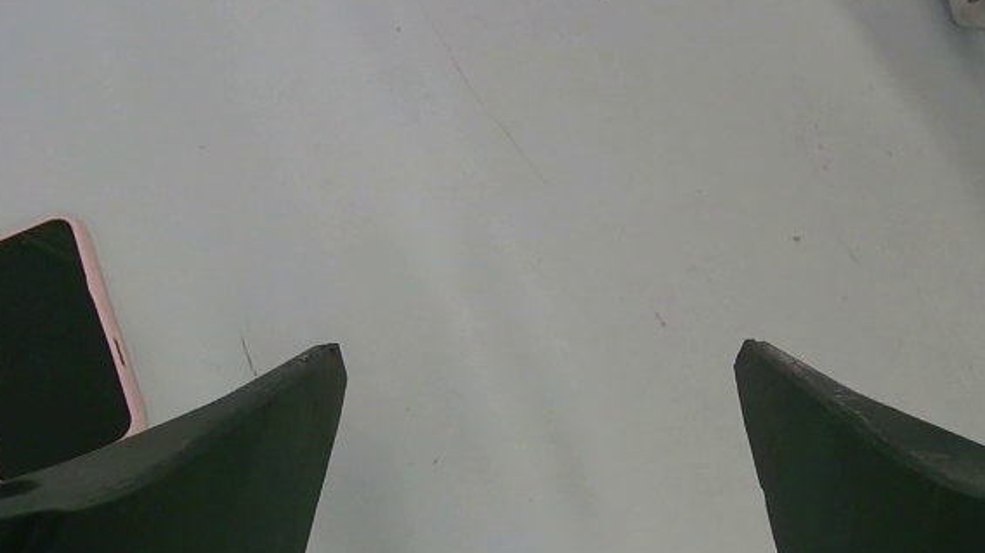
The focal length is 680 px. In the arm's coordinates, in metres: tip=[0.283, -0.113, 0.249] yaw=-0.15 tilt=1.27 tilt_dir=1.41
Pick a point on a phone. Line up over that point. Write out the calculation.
Phone: pixel (63, 390)
Spot straight below the gripper: (536, 469)
Error right in the image: about -0.260 m
Error up in the image: about 0.041 m
Image right, in the arm's axes = (cos(yaw), sin(yaw)) = (cos(-0.15), sin(-0.15)) = (0.989, -0.149)
Image up, in the arm's axes = (-sin(yaw), cos(yaw)) = (0.149, 0.989)
Move = error right * image right + error up * image up = -0.260 * (0.989, -0.149) + 0.041 * (0.149, 0.989) = (-0.251, 0.079) m
Target = tip + move = (0.283, -0.113) + (-0.251, 0.079) = (0.032, -0.034) m
Length of the move = sqrt((-0.251)^2 + 0.079^2) = 0.263 m
Already lined up (within 0.02 m)? 0.263 >= 0.02, so no
